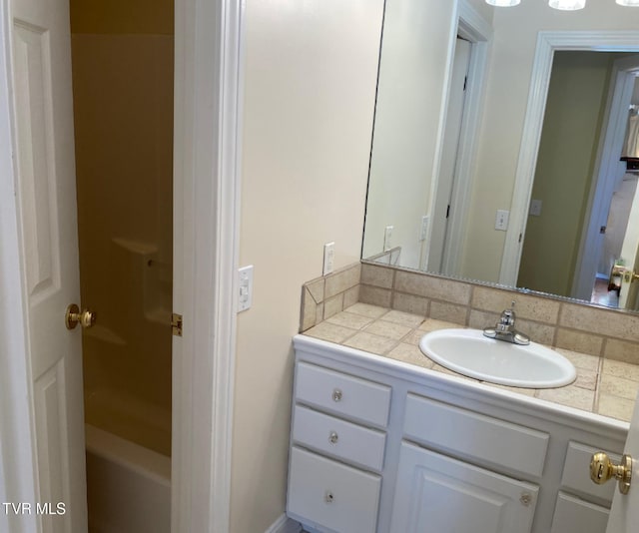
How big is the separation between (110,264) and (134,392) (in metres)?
0.62

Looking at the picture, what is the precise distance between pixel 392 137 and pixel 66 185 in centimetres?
126

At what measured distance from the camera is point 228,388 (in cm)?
142

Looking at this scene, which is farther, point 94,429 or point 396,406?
point 94,429

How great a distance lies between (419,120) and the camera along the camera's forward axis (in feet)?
6.89

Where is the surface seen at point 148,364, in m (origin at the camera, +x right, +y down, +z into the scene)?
(-0.79, 0.45, 2.45)

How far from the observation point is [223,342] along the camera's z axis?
136 cm

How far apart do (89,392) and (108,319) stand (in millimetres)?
390

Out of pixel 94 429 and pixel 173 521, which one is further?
pixel 94 429

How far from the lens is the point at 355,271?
6.89 feet

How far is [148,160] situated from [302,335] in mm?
1045

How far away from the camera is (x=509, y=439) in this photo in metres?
1.45

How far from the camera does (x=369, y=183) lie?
2.07 m

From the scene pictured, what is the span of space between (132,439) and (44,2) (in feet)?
5.89

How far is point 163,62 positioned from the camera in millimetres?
2080

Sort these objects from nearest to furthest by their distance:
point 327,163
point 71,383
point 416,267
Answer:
point 71,383, point 327,163, point 416,267

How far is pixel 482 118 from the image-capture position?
1974 millimetres

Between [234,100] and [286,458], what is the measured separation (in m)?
1.21

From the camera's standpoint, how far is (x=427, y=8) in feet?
6.57

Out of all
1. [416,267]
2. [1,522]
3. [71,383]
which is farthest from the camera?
[416,267]

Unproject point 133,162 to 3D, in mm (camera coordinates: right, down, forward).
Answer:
(-780, -437, 2227)

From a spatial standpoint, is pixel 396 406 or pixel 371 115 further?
pixel 371 115

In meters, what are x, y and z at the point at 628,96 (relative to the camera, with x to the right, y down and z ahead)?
(1.00, -0.55, 1.71)
